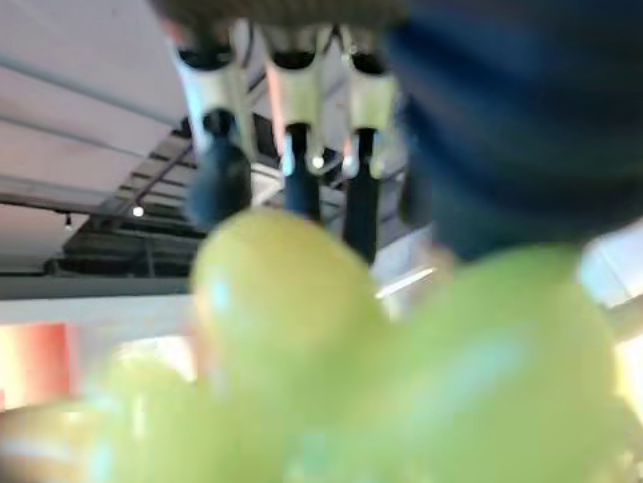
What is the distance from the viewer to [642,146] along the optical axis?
0.063 m

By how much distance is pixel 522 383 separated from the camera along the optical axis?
6.7 centimetres

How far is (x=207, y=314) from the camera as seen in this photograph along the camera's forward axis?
81 millimetres

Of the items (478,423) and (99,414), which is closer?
(478,423)

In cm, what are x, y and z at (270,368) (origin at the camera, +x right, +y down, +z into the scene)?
(-0.9, 2.3, 7.5)

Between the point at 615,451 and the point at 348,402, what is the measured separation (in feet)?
0.153

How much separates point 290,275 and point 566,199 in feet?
0.170

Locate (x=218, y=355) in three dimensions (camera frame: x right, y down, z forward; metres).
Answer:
(-0.019, 0.021, 0.078)

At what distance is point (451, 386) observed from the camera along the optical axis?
0.068 meters

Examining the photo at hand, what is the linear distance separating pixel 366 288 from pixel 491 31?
49 mm

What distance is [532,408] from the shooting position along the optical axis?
0.067 m

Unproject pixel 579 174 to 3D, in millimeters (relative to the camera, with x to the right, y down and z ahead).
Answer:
(44, -11, 68)

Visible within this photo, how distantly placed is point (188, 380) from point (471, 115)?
0.071 metres

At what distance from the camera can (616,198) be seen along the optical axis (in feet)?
0.228

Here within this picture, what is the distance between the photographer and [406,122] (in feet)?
0.261

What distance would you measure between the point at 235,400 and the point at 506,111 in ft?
0.225

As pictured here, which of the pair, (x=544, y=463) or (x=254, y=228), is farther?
(x=254, y=228)

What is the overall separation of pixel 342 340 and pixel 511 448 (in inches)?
1.28

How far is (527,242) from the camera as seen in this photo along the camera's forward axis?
77mm

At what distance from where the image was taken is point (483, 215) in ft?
0.256
